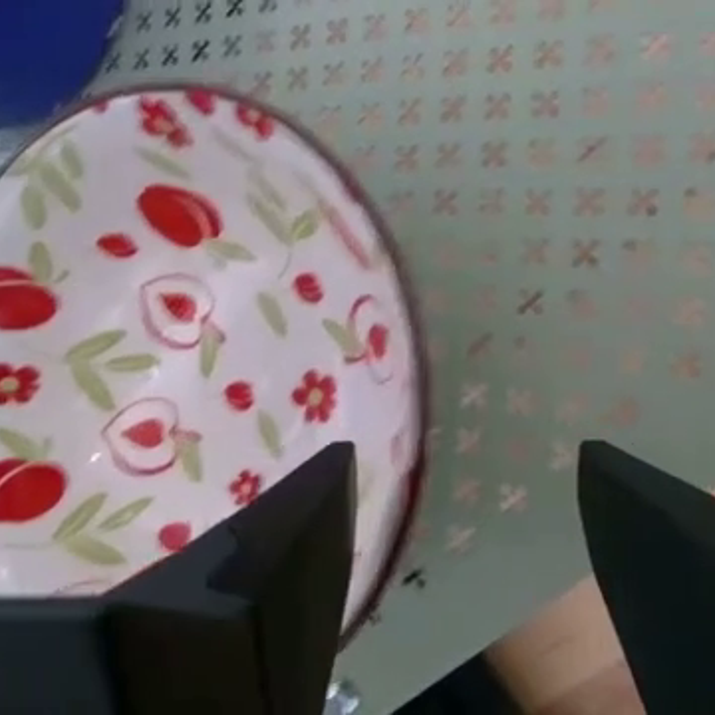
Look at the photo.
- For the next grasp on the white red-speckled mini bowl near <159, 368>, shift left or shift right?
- left
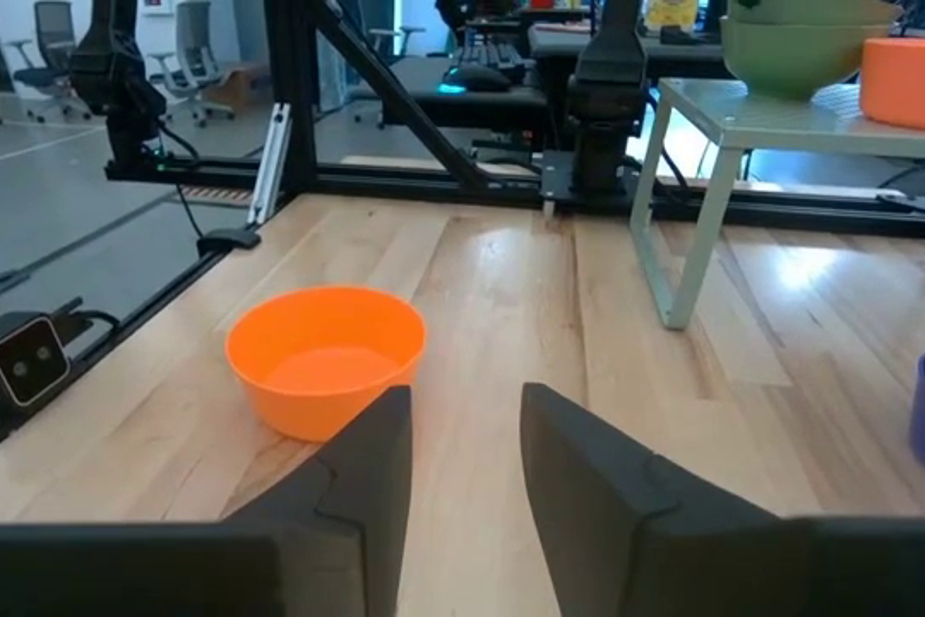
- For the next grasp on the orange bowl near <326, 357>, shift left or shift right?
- left
